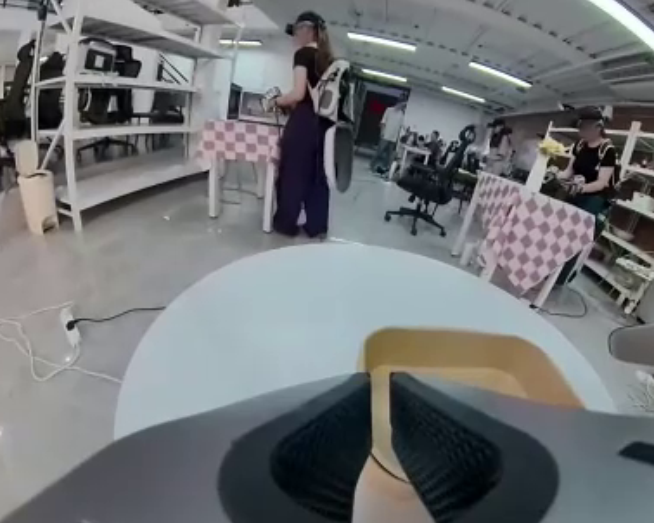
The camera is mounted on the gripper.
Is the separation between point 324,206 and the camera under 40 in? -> no
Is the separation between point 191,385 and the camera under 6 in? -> no
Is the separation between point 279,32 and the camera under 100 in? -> no
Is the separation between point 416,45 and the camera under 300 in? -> yes
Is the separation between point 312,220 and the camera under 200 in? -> yes
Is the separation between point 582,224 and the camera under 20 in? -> no
